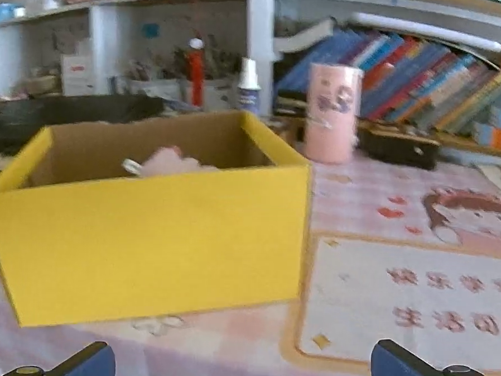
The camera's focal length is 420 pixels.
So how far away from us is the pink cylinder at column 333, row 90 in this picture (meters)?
0.616 meters, roughly.
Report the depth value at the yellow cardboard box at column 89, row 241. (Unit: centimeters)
Estimated at 27.8 centimeters.
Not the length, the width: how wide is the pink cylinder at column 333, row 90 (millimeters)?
I'd put it at 81 millimeters.
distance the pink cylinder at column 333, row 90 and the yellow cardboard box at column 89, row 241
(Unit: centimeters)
48.3 centimeters
